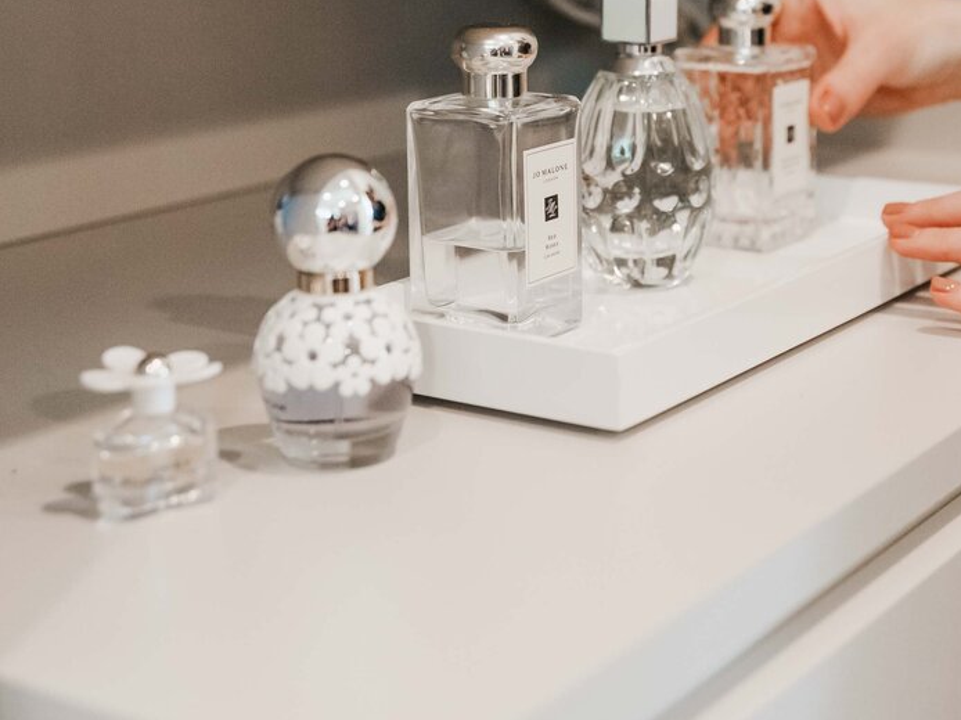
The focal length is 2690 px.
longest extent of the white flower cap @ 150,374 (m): 0.049
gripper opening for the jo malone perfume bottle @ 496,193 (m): 0.067
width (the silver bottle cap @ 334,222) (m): 0.046
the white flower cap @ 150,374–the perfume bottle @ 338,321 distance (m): 0.075
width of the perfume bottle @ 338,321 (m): 0.054
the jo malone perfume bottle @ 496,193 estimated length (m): 0.120
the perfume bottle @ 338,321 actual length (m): 0.113
